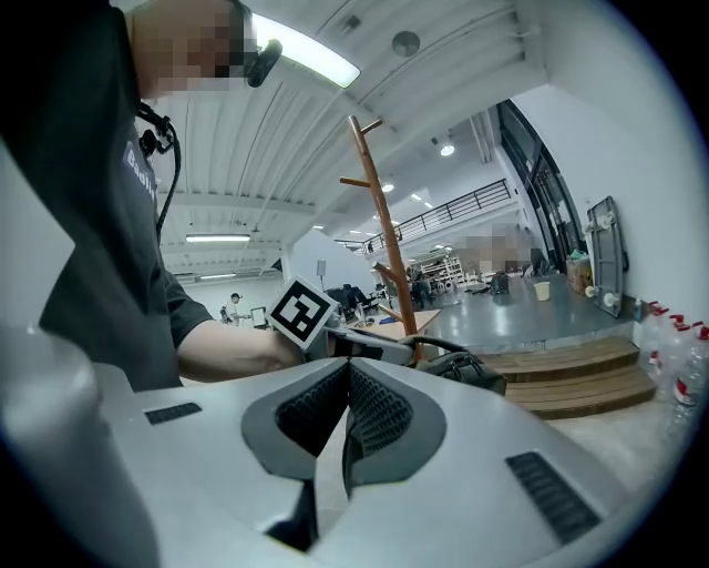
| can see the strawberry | No. |
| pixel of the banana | Not in frame. |
